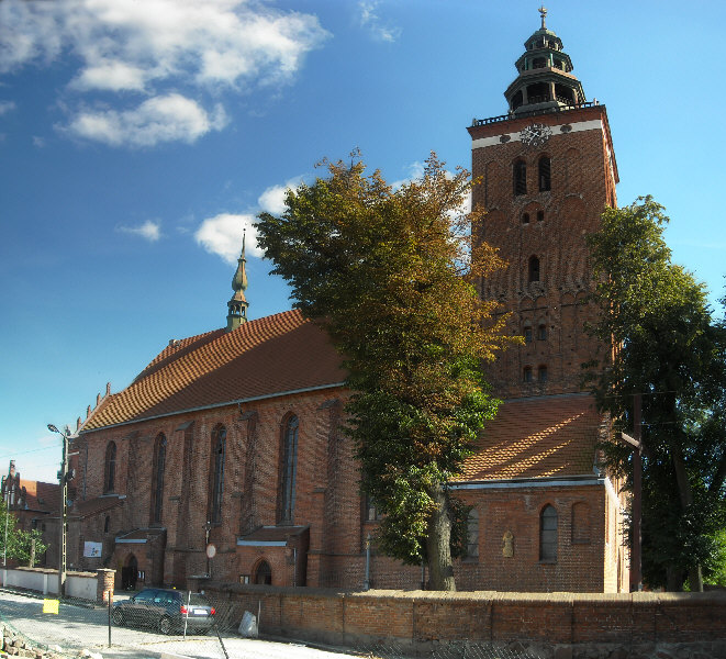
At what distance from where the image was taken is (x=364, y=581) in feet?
93.9

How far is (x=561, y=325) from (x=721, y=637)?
15.7m

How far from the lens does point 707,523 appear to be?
73.2ft

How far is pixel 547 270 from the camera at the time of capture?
3134 cm

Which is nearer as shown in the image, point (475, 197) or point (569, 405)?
point (569, 405)

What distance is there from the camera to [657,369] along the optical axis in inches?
903

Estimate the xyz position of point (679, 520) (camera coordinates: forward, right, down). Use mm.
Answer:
(22828, 9145, 5509)

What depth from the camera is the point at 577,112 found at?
107 feet

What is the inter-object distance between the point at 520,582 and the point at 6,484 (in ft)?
169

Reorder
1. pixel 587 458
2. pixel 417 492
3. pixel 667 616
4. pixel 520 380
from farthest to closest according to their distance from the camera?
pixel 520 380 → pixel 587 458 → pixel 417 492 → pixel 667 616

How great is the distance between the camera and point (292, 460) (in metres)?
33.8

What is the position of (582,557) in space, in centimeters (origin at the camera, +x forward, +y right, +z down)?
(2381, 662, 687)

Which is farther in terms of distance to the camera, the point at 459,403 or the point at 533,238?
the point at 533,238

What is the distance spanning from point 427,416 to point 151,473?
23375 millimetres

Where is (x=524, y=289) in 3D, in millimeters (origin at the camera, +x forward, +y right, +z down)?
(31656, 6473, -1607)

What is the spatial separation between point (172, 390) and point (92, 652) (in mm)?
26304

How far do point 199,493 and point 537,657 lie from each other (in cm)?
2389

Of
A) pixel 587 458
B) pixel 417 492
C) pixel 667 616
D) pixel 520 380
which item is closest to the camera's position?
pixel 667 616

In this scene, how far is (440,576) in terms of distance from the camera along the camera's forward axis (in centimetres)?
2131

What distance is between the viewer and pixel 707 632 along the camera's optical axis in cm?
1594

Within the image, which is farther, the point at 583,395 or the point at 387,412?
the point at 583,395

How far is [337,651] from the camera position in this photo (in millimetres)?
18516

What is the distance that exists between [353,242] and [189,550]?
65.6ft
